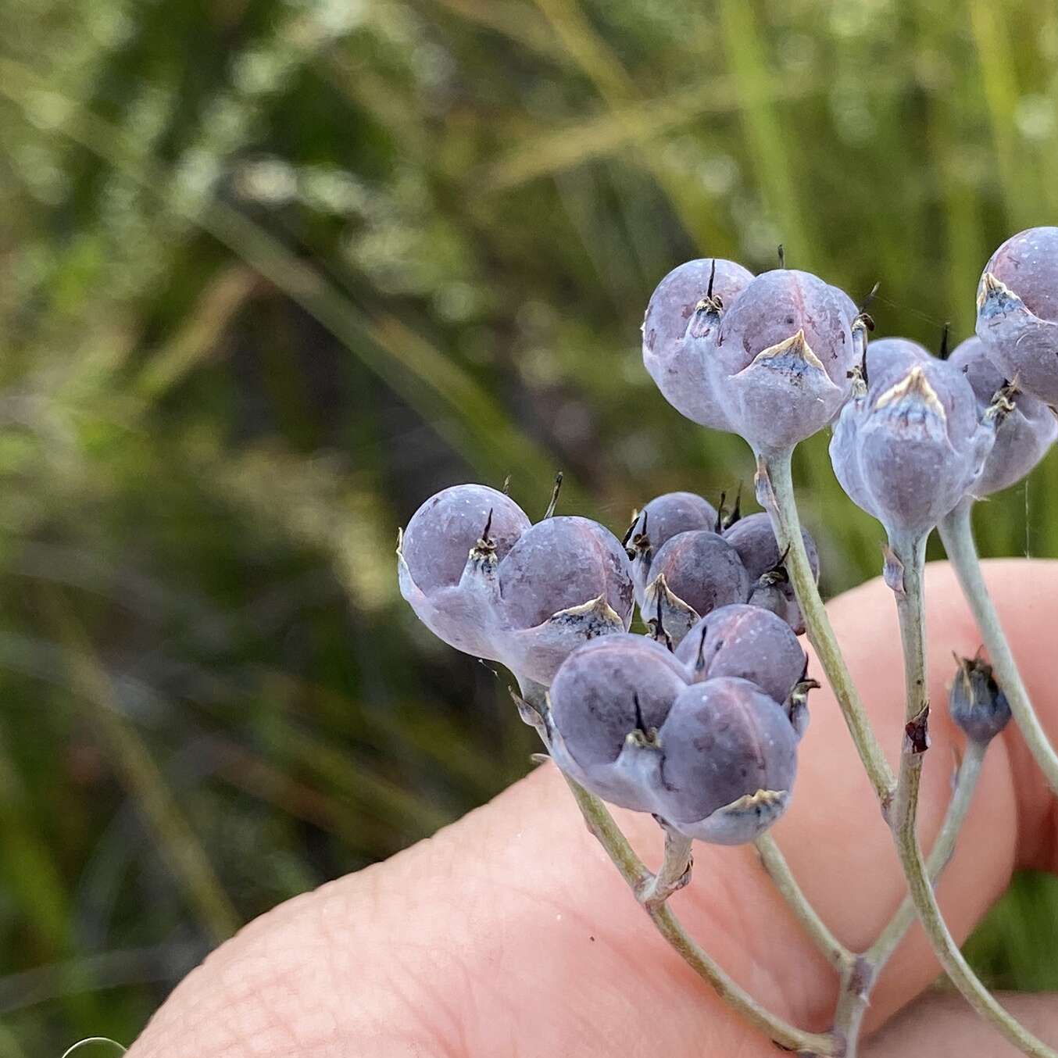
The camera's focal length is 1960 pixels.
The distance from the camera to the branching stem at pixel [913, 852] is 122 millimeters.
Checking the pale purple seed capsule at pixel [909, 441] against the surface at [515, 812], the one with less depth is the pale purple seed capsule at pixel [909, 441].
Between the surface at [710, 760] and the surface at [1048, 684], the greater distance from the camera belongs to the surface at [1048, 684].
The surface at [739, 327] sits 116 millimeters from the camera.
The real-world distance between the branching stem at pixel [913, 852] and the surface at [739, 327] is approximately 34 millimeters.
